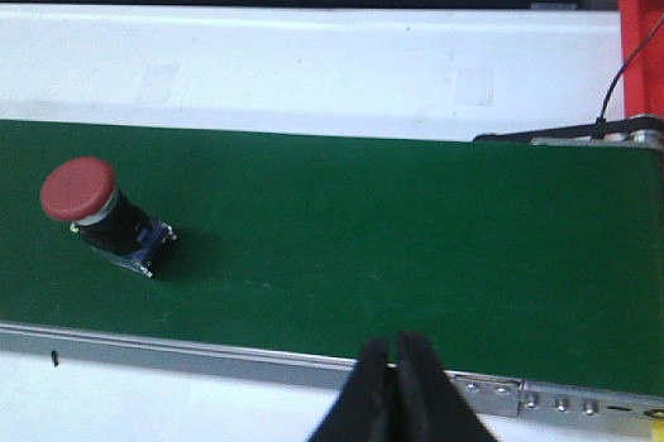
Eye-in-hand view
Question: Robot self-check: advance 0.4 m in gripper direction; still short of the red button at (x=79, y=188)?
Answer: No.

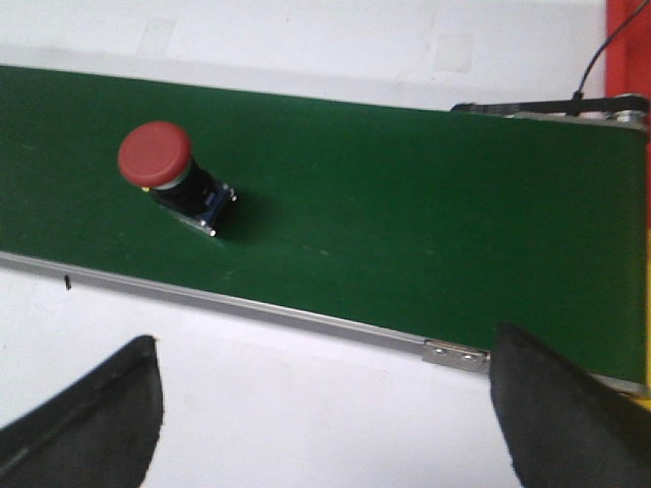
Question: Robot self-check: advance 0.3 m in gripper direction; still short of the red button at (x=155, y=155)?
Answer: No.

